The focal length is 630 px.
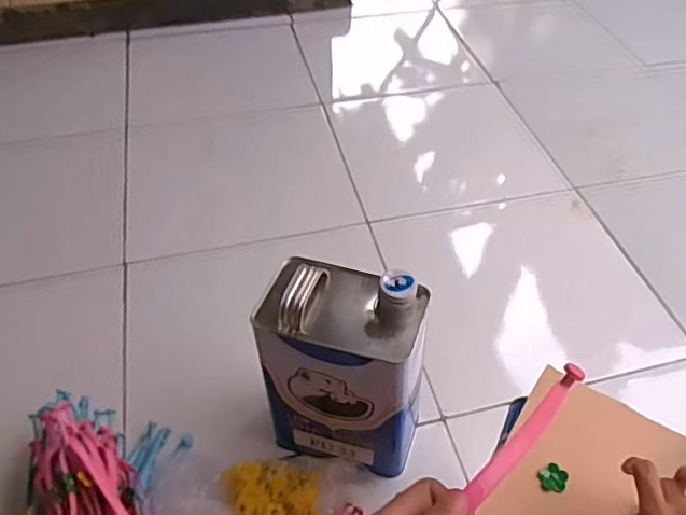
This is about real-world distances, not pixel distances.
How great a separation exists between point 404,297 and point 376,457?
22.7 cm

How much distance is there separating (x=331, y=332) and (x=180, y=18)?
118.4 cm

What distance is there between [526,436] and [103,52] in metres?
1.414

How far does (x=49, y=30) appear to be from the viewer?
1.510 meters

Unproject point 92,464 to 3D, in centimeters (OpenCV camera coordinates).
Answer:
(-24.9, 20.7, 64.8)

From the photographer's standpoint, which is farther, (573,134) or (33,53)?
(33,53)

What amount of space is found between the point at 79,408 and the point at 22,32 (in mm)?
1061

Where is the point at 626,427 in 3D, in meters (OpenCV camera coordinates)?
(0.239, 0.143, 0.507)

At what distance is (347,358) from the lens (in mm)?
625

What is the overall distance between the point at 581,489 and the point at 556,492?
0.020 m

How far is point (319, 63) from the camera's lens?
1.637 m

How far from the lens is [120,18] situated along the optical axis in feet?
4.964

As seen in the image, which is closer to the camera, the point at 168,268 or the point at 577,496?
the point at 577,496

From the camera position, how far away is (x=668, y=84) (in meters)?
1.451

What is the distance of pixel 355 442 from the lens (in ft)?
2.388

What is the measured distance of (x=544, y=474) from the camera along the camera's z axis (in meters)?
0.490

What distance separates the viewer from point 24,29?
1.474 meters

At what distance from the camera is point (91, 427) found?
70.0 centimetres

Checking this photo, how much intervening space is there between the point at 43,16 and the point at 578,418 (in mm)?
1437

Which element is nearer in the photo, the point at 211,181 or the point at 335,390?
the point at 335,390

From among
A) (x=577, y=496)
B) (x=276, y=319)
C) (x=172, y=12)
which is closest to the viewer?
(x=577, y=496)

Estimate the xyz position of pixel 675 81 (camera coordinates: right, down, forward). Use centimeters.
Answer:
(79.8, -42.3, 144.6)

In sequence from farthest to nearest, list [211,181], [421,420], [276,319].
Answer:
[211,181] > [421,420] > [276,319]
